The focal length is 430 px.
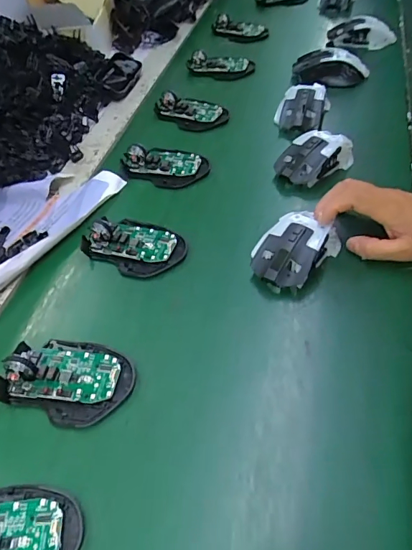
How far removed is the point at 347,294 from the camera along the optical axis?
409 mm

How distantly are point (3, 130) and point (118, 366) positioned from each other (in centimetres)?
40.8

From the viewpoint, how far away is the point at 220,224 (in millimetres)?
504

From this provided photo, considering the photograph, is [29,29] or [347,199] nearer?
[347,199]

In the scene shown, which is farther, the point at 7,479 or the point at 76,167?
the point at 76,167

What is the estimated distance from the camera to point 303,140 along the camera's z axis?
0.52 metres

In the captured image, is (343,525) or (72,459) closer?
(343,525)

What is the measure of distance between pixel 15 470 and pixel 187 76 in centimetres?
65.9

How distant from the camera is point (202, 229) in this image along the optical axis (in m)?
0.49

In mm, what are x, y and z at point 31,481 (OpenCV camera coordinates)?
(-128, 152, 315)

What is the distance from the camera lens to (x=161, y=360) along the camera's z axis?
36.8 cm

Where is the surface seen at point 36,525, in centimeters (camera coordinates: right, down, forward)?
(-11.5, 17.0, 29.1)

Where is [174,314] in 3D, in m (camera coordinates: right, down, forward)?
(-0.030, 0.037, 0.406)

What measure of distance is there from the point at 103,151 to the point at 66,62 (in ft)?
0.78

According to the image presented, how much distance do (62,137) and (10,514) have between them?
0.46 metres

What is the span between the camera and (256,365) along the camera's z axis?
1.181 feet

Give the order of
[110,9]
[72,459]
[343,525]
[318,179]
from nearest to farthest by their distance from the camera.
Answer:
1. [343,525]
2. [72,459]
3. [318,179]
4. [110,9]

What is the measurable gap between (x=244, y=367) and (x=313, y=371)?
0.186ft

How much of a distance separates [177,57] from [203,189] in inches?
15.23

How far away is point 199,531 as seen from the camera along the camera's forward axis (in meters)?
0.29

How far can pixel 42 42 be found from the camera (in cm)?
71.7

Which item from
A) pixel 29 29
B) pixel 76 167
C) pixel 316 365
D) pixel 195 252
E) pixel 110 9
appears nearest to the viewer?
pixel 316 365

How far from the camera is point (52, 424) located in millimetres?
345
